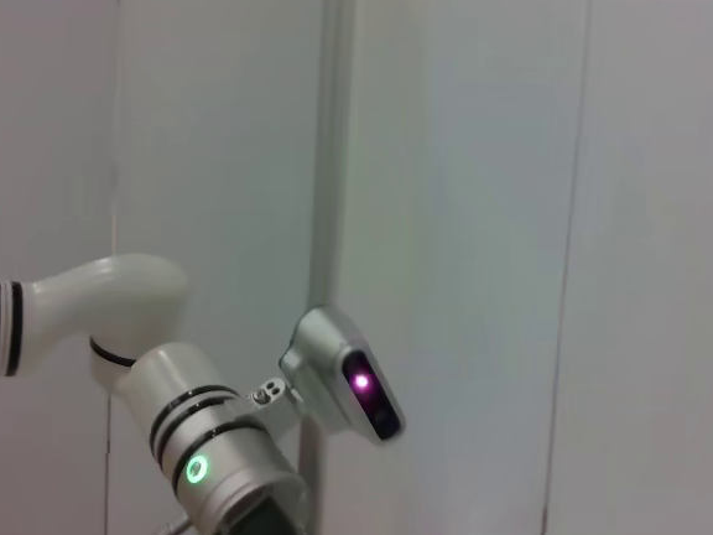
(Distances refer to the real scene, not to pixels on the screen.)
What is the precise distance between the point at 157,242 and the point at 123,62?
279 millimetres

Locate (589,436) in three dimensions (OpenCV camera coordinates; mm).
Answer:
(184, 133, 587)

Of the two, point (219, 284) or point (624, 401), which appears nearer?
point (624, 401)

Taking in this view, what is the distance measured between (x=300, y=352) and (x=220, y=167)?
2.602ft

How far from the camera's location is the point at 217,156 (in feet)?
3.853

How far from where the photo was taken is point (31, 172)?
1212mm

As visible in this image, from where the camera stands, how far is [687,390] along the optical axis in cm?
49.0

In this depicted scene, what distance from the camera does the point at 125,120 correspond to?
1.185 meters

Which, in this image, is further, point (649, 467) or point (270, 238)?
point (270, 238)

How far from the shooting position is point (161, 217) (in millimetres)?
1192

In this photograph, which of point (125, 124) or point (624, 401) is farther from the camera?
point (125, 124)

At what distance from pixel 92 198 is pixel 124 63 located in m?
0.216

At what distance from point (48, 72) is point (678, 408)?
1056 mm

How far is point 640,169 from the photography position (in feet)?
1.778

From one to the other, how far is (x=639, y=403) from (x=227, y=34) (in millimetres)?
865

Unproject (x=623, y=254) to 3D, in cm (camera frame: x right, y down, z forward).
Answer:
(20.0, -1.0, 55.9)

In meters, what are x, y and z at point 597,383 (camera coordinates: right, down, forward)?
(0.188, 0.090, 0.581)

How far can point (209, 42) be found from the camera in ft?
3.799

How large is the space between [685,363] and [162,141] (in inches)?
35.35

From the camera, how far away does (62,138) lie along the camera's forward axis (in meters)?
1.203

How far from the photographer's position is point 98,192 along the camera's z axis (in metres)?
1.205
